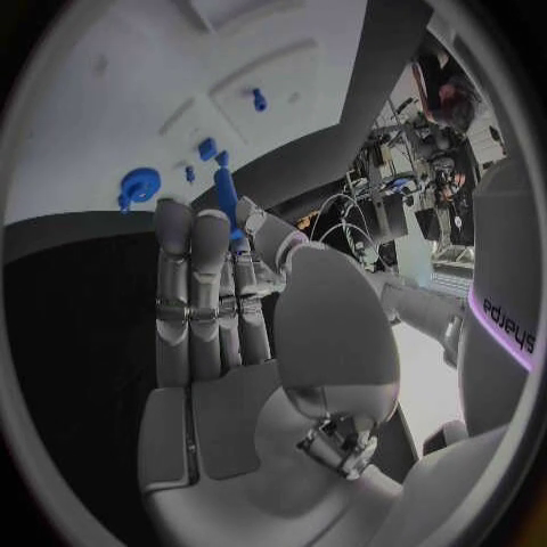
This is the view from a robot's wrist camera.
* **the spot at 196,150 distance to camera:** 173 mm.
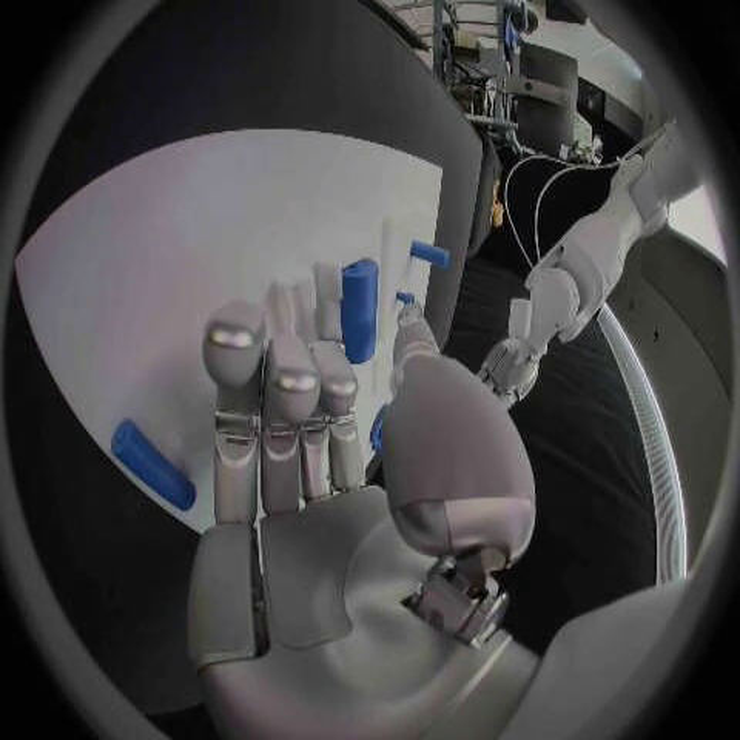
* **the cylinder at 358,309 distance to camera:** 137 mm.
